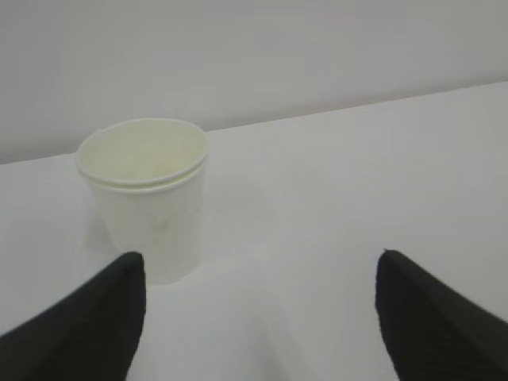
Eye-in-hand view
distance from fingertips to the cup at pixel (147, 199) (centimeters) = 10.1
